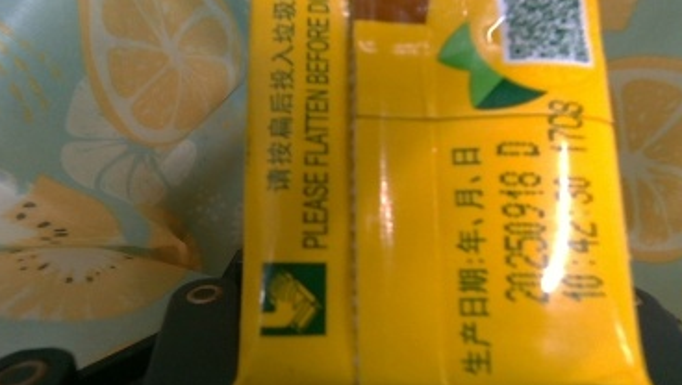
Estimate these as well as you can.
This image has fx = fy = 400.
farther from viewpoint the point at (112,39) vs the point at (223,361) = the point at (112,39)
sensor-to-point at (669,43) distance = 3.2 inches
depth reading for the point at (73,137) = 2.9 inches
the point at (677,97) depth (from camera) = 3.2 inches
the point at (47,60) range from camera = 2.8 inches
